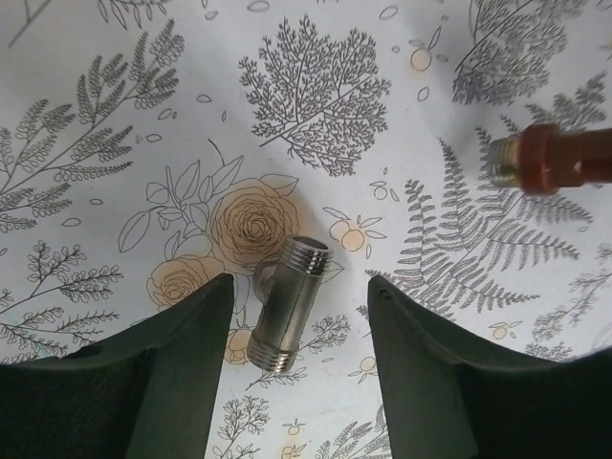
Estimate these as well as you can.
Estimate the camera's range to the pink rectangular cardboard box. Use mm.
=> This image doesn't seem to have a pink rectangular cardboard box in it.
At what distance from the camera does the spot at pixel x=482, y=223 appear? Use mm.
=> 177 mm
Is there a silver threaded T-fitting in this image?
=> yes
